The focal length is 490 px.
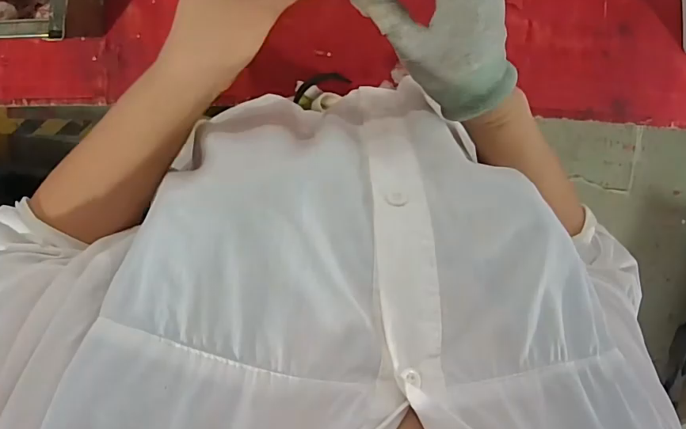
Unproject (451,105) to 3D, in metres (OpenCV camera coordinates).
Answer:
(0.070, -0.068, 0.302)

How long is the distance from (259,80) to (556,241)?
0.405 m

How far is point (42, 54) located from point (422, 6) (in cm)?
48.4

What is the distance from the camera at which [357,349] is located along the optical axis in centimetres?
19.9

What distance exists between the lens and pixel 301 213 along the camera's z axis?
0.218m

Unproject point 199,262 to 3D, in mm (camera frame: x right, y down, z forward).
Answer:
(-61, 21, 204)

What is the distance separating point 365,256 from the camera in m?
0.225

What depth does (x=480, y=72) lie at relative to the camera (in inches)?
11.20

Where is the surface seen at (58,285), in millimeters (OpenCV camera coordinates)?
(-160, 45, 245)

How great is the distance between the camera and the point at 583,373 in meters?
0.214

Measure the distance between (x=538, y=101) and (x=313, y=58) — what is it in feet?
1.036

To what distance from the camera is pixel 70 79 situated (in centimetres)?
52.2

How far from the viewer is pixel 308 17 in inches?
21.72

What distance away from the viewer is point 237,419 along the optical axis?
0.179m

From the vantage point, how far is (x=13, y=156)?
118.9cm
